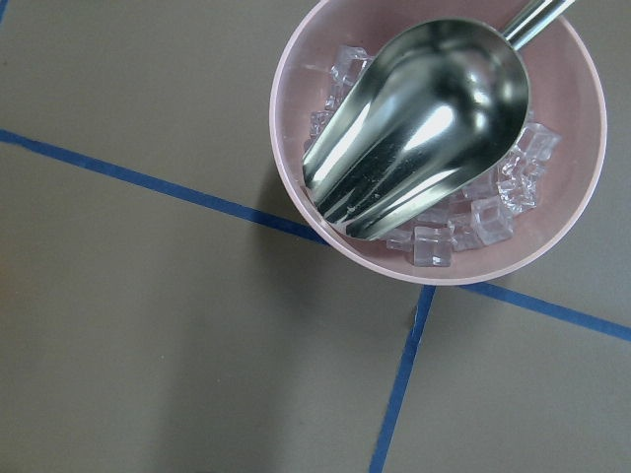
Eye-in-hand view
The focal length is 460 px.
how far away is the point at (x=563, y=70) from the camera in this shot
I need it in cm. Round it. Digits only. 29
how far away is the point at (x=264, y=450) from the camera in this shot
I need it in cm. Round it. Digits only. 34
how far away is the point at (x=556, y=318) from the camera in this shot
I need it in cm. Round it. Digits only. 35
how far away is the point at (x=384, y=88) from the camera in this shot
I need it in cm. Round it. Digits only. 28
